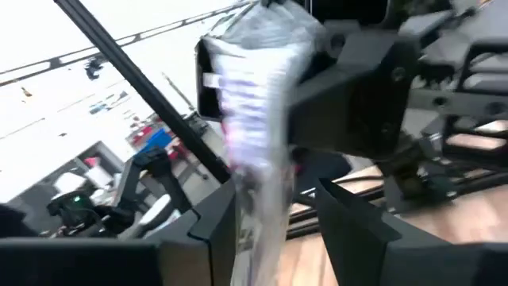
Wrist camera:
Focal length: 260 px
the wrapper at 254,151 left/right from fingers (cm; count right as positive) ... -1.0
